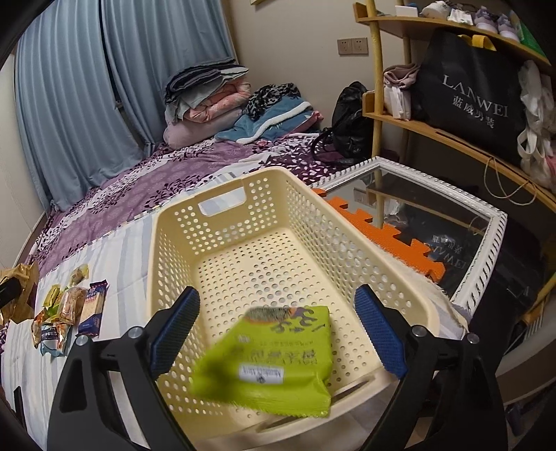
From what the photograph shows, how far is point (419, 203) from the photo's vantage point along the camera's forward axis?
0.367 m

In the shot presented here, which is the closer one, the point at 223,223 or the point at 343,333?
the point at 343,333

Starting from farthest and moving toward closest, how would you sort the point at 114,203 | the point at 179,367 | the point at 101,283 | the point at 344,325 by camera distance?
the point at 114,203, the point at 101,283, the point at 344,325, the point at 179,367

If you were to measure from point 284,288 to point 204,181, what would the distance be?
671mm

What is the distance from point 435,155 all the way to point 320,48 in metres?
0.762

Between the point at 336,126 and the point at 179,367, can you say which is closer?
the point at 179,367

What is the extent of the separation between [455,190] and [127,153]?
5.743 ft

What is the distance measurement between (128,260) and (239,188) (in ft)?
0.972

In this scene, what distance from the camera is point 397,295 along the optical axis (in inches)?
5.42

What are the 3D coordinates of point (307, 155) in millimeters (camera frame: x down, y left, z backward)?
(-294, -121, -815)

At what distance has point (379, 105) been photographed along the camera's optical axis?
1.613 feet

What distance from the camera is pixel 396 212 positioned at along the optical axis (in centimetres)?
35.9

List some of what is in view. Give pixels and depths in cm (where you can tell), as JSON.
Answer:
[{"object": "green snack packet", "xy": [268, 361]}, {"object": "cream basket", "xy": [222, 215], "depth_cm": 30.2}, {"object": "white-framed mirror", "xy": [487, 264]}]

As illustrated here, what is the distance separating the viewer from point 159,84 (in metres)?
1.180

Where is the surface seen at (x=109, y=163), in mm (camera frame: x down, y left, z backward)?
(-475, 1212, -1144)

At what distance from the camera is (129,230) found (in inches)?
19.58

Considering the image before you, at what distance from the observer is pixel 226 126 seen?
1.242m

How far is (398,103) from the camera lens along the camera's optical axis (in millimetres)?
438
